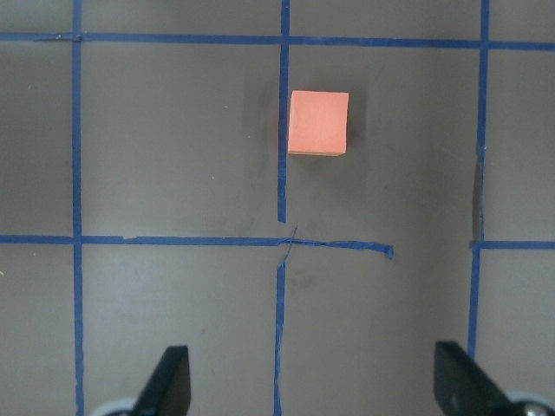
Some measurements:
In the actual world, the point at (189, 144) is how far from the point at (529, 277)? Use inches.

Approximately 17.5 inches

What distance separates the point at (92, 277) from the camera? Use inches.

Approximately 19.1 inches

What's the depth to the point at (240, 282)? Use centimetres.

Approximately 48.8 centimetres

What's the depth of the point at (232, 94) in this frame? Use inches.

Approximately 18.7 inches

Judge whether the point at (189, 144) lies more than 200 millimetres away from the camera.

Yes

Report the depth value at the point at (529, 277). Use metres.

Approximately 0.493 metres

